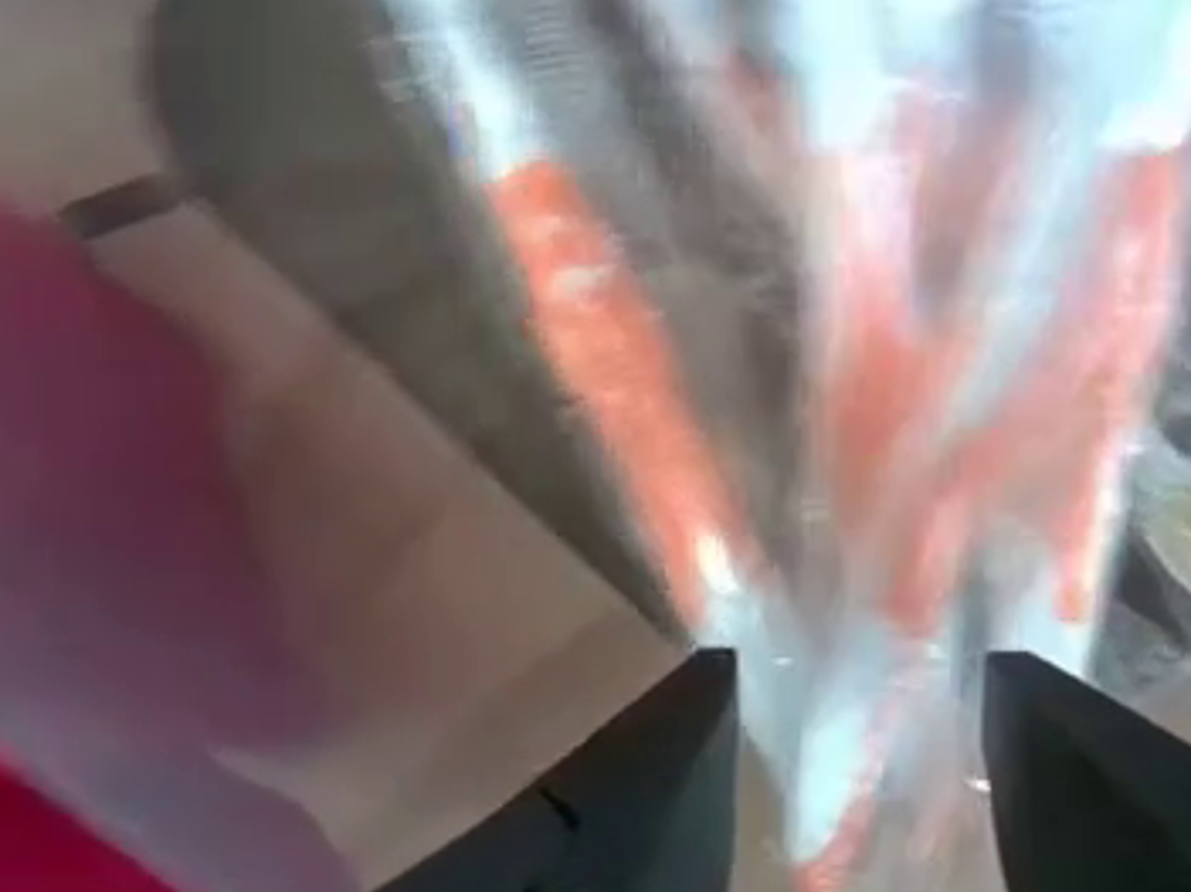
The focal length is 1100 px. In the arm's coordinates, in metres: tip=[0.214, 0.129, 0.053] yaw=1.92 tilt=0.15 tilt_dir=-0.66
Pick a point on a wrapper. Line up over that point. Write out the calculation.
Wrapper: pixel (659, 69)
Where the gripper would land: (863, 635)
Error right in the picture ≈ -0.023 m
Error up in the picture ≈ 0.057 m
Picture right, in the arm's axes = (cos(yaw), sin(yaw)) = (cos(1.92), sin(1.92)) = (-0.342, 0.940)
Picture up, in the arm's axes = (-sin(yaw), cos(yaw)) = (-0.940, -0.342)
Move = error right × picture right + error up × picture up = -0.023 × (-0.342, 0.940) + 0.057 × (-0.940, -0.342) = (-0.046, -0.041) m
Target = tip + move = (0.214, 0.129) + (-0.046, -0.041) = (0.168, 0.088) m
Length of the move = √((-0.046)² + (-0.041)²) = 0.062 m
Lined up to begin with (within 0.02 m)? 0.062 ≥ 0.02, so no
